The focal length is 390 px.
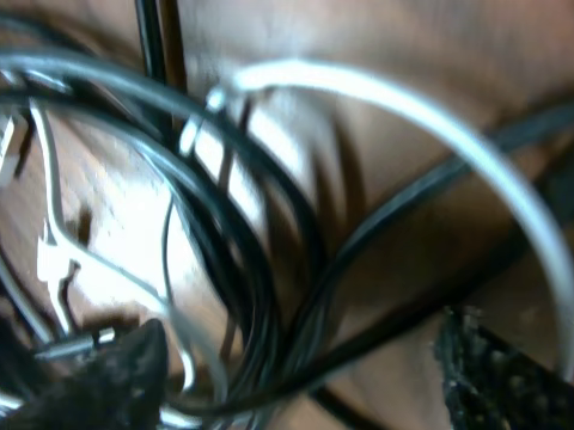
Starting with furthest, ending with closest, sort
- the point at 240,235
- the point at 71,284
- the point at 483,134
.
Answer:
the point at 71,284, the point at 240,235, the point at 483,134

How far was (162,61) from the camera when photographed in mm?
92

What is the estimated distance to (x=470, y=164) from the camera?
0.258 feet

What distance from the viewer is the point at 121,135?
0.103 m

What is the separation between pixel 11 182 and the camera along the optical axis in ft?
0.410

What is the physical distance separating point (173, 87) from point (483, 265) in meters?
0.083

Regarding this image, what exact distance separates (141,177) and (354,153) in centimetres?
5.9

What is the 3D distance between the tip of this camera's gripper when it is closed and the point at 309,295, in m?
0.016

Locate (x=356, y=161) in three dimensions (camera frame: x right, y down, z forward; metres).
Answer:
(0.016, -0.012, 0.087)

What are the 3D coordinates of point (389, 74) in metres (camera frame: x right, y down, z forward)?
(0.021, -0.028, 0.078)

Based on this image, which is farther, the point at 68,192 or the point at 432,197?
the point at 68,192

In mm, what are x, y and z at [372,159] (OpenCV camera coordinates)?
(19, -12, 85)

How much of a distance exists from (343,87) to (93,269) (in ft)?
0.324

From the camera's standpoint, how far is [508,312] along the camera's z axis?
0.288 feet

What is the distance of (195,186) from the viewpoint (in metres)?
0.099

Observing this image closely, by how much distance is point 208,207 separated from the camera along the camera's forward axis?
0.101 meters

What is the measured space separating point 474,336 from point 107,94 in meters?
0.103

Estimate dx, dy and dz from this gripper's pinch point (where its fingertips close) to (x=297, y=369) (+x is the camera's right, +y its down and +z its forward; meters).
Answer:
(0.000, -0.005, -0.022)

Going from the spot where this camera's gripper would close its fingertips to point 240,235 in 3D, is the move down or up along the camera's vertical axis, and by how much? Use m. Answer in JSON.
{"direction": "up", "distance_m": 0.029}

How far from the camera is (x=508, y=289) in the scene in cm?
8.6

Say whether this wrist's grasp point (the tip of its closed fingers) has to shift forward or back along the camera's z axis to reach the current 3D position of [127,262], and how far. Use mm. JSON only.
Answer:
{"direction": "forward", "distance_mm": 27}

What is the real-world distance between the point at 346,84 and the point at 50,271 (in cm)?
11.3

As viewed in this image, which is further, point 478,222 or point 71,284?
point 71,284

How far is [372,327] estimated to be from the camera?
0.332 feet

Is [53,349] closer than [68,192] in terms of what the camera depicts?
No

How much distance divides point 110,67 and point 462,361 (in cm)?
10.5

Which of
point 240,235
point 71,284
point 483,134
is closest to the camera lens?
point 483,134
